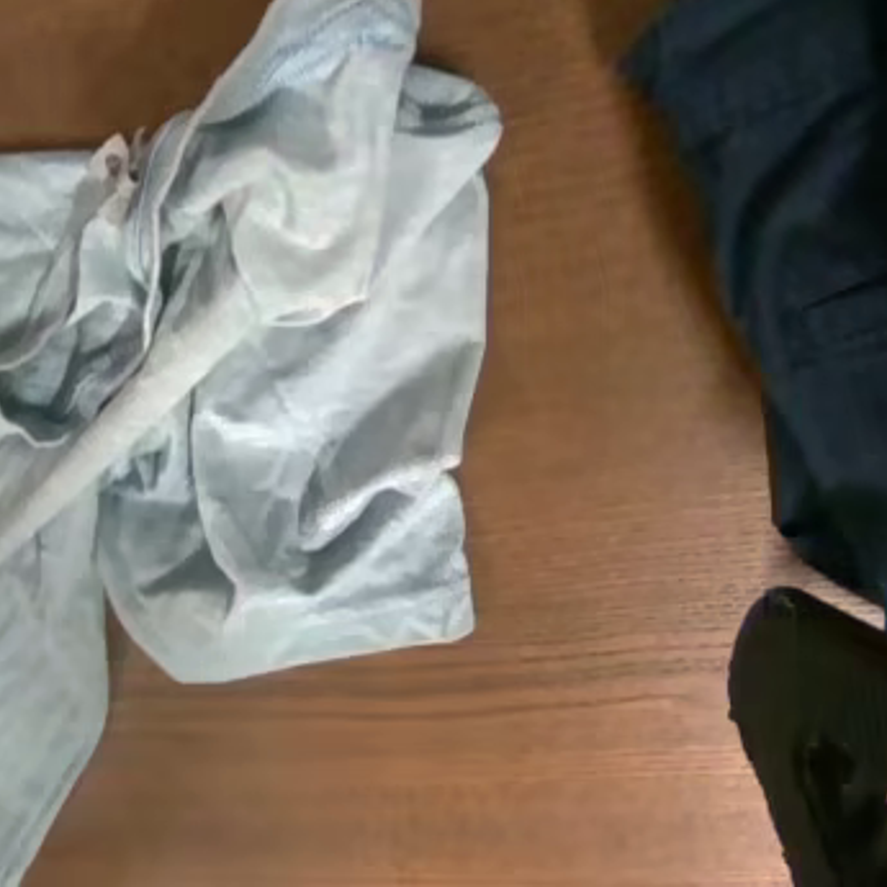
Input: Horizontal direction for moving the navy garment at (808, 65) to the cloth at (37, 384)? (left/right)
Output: left
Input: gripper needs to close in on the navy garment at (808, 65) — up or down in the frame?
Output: up
